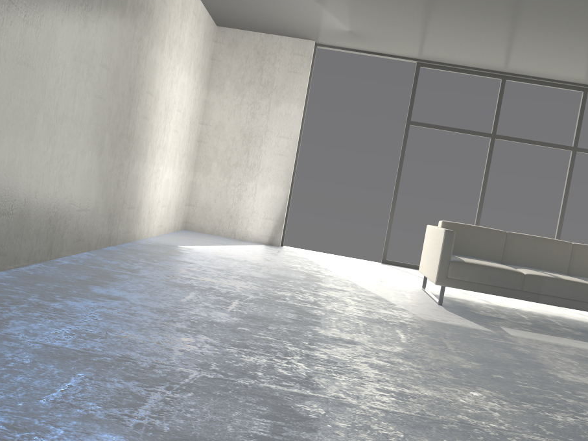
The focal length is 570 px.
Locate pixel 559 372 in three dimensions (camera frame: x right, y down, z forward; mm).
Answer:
(1352, 775, 2968)

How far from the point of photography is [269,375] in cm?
213

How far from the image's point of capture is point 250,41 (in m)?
6.88

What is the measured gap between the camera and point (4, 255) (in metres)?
3.05

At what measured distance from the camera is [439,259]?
4.52 meters

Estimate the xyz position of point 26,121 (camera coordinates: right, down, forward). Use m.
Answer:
(-1.43, -0.53, 3.03)

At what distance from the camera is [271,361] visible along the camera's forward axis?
7.53 ft

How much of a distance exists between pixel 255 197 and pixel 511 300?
3.09 meters

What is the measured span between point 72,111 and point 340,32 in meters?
3.62

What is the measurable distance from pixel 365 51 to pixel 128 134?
3.48 metres

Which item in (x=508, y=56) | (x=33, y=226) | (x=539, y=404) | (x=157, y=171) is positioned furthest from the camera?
(x=508, y=56)

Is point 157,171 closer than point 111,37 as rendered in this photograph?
No

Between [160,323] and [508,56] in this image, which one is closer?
[160,323]

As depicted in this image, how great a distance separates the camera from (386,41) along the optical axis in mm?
6365

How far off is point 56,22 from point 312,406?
99.7 inches

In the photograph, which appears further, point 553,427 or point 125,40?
point 125,40

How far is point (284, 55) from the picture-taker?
22.5 feet

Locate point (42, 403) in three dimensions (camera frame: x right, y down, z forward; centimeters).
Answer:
(-68, 50, 156)

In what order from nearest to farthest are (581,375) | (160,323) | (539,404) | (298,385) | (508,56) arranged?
(298,385) < (539,404) < (160,323) < (581,375) < (508,56)

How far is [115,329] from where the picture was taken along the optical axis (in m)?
2.37

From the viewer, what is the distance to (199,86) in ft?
21.6

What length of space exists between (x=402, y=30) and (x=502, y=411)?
4.59 m

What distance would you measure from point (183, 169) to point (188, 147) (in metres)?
0.28
